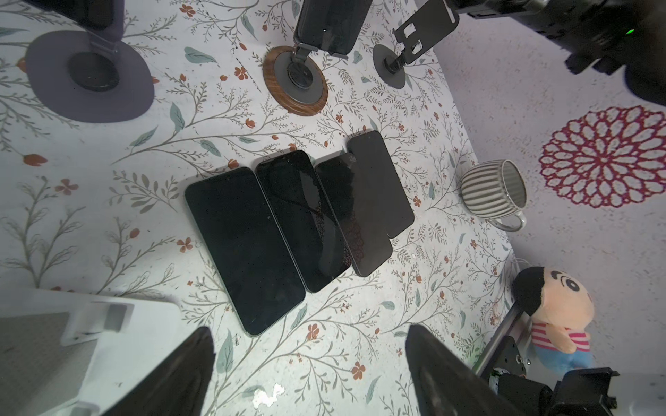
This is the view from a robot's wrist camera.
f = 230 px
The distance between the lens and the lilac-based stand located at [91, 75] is 0.197 m.
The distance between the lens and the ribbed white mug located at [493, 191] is 0.401 m.
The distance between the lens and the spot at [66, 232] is 0.173 m.
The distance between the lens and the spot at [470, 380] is 0.063 m.
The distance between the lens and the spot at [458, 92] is 0.580 m.
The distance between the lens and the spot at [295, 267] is 0.248 m.
